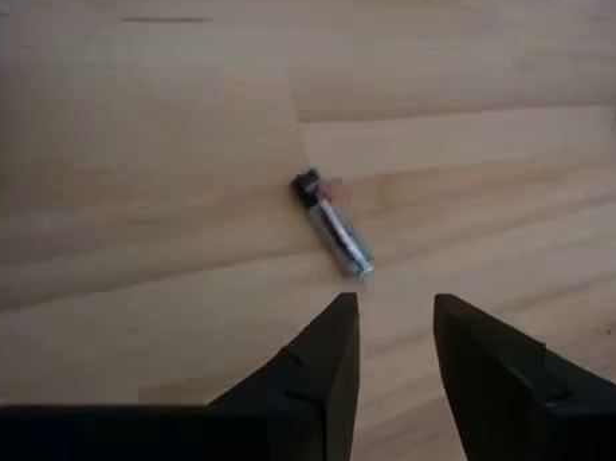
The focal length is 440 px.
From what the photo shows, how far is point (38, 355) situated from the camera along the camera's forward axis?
127 millimetres

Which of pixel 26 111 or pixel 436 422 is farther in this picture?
pixel 436 422

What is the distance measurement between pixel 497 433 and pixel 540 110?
0.638ft

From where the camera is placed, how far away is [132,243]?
0.139m

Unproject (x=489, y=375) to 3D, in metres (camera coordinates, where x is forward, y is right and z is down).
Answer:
(0.070, 0.030, 0.025)

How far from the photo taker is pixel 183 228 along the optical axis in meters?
0.145

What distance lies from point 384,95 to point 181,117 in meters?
0.082

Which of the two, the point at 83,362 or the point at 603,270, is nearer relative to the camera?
the point at 83,362

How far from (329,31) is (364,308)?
11.2 centimetres

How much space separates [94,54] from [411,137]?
0.386 feet

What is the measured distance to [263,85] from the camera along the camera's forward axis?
6.40 inches

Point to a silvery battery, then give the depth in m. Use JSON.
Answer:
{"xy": [329, 224], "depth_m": 0.162}

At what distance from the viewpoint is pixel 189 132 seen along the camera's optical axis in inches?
5.94

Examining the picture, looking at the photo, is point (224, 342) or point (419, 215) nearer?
point (224, 342)

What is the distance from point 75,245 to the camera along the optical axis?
0.134 m

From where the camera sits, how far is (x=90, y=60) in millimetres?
144

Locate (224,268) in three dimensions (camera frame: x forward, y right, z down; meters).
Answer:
(0.147, -0.027, 0.013)

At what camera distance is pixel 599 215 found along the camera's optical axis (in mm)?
215
